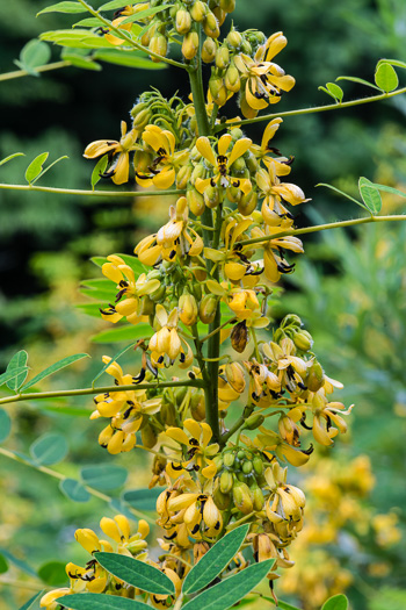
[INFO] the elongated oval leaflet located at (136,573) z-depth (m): 0.293
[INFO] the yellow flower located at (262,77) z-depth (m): 0.319
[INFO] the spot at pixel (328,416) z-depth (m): 0.327
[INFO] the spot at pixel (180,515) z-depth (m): 0.309
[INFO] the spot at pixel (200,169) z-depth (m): 0.309
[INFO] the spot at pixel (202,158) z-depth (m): 0.315
